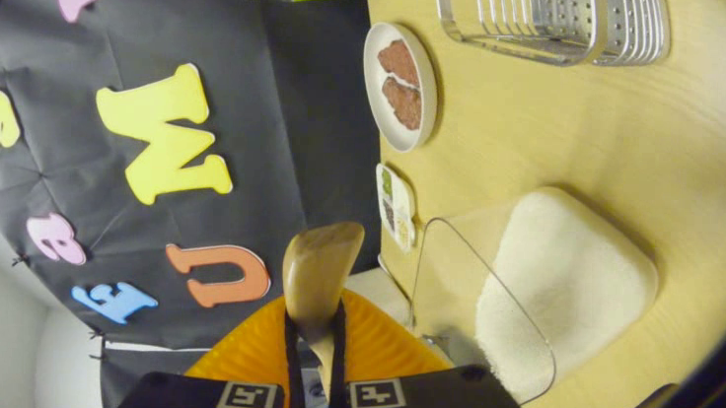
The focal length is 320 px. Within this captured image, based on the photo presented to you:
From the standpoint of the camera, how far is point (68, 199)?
1.889 ft

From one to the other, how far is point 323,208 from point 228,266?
13.52 inches

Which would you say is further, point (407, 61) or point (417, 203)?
point (417, 203)

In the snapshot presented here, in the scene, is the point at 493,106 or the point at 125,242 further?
the point at 125,242

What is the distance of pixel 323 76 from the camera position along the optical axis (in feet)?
2.014

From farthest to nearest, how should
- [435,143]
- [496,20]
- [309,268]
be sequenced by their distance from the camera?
1. [435,143]
2. [496,20]
3. [309,268]

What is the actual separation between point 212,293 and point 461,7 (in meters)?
1.005

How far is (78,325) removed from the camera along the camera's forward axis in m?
0.822

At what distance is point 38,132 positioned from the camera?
44.6 centimetres

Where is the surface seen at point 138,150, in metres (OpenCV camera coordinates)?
(-0.521, -0.133, 0.595)

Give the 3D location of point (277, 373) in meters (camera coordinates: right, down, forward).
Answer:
(-0.021, 0.057, 0.078)

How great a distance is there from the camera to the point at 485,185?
416 millimetres

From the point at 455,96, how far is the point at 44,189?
3.296 feet

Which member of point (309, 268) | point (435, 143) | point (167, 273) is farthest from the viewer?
point (167, 273)

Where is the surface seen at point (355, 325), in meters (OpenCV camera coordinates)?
(-0.001, 0.051, 0.109)

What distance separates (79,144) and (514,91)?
34.39 inches

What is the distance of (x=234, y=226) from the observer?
0.767 meters

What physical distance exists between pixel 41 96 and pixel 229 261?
2.384ft

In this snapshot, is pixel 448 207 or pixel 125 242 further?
pixel 125 242

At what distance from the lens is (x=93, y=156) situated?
55.1cm

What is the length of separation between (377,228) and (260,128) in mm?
433

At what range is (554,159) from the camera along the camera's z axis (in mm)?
278

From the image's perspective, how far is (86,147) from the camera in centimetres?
53.1
